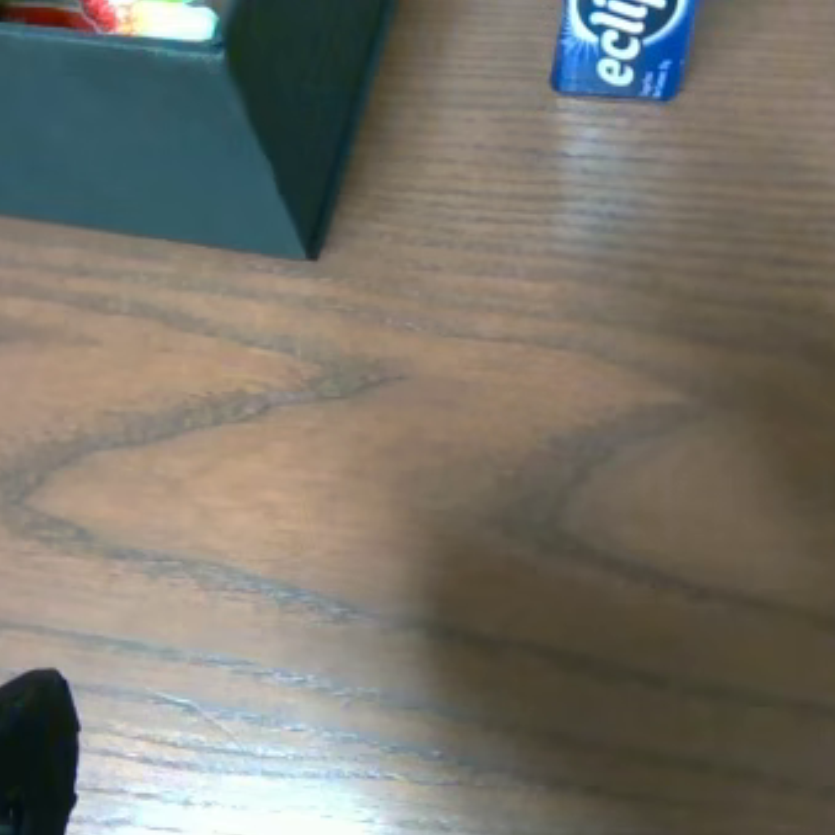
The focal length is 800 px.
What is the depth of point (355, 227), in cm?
23.2
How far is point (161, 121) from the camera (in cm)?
18.2
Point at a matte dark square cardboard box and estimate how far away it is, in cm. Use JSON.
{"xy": [176, 141], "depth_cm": 18.8}
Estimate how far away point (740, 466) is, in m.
0.20
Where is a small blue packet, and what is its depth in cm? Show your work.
Pixel: (624, 38)
Endpoints: (559, 42), (687, 50)
Span in pixels = √((687 - 559)² + (50 - 42)²) = 128 px
Actual span ≈ 3.6 cm
Depth = focal length · actual span / span in pixels = 800 · 3.6 / 128 = 22.5 cm
